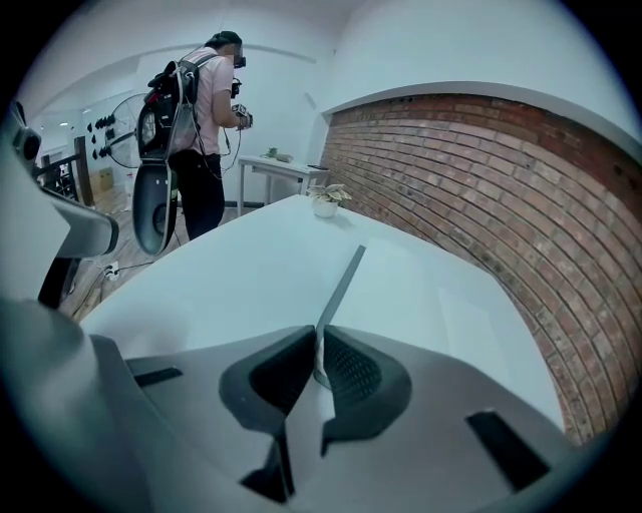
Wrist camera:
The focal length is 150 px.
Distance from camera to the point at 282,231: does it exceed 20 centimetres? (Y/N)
Y.

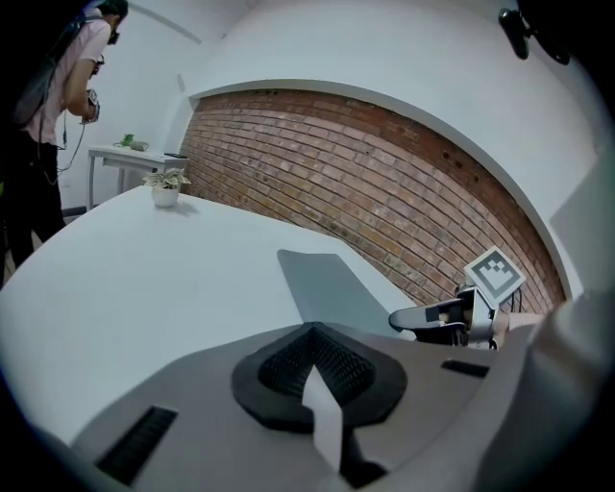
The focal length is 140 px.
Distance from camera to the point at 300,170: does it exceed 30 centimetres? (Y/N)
Y.

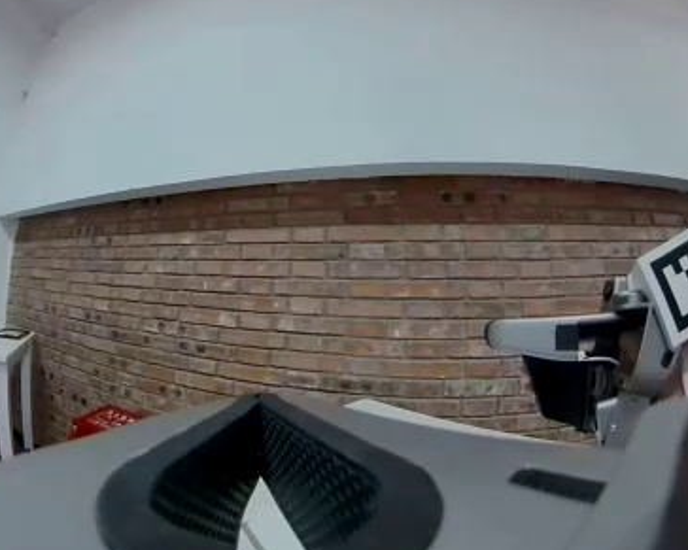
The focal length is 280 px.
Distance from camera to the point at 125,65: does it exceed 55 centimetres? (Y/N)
Y.

